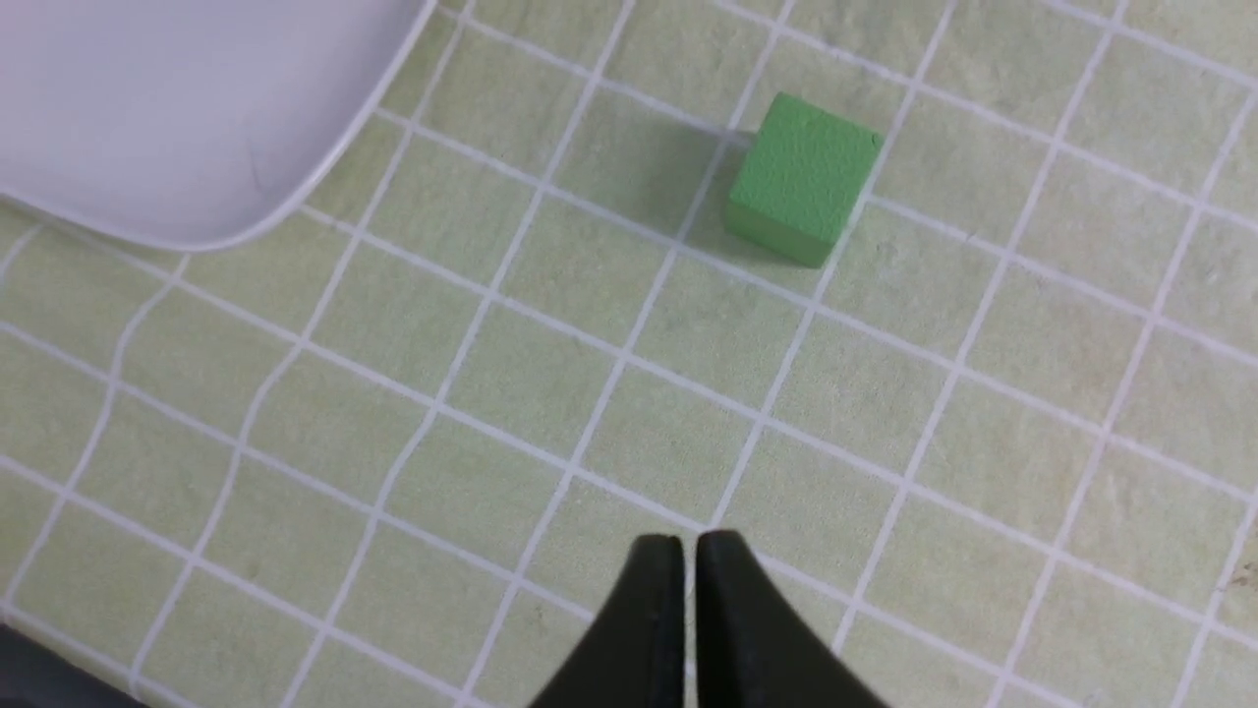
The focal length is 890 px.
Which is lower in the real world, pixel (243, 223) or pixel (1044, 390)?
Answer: pixel (1044, 390)
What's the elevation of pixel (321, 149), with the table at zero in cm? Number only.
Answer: 2.0
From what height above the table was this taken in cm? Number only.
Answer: 29.1
